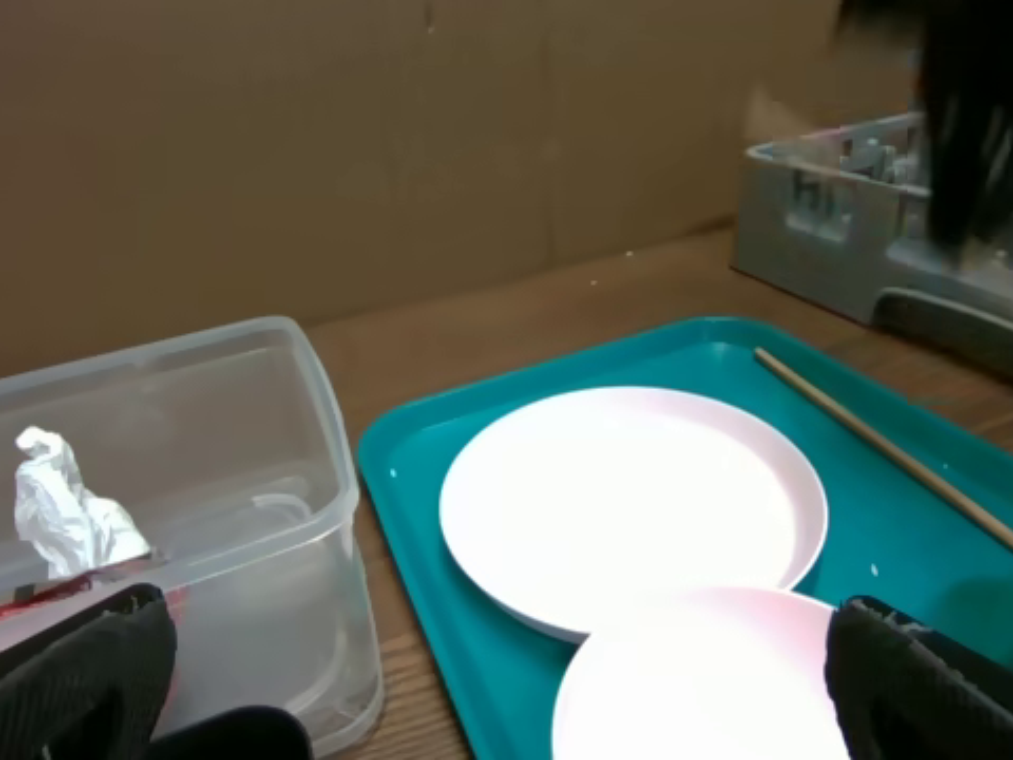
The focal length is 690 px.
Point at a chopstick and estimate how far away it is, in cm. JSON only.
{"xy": [904, 461], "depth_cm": 36.3}
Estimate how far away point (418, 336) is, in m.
0.567
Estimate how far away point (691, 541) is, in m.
0.328
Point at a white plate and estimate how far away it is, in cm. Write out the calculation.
Pixel: (625, 495)
Edge pixels: (451, 547), (805, 459)
Span in the image = √((805 − 451)² + (547 − 459)²) = 365 px
Real span ≈ 18.4 cm
Distance from the camera = focal length × real span ÷ span in the image = 690 × 18.4 ÷ 365 = 34.8 cm
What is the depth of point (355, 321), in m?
0.605
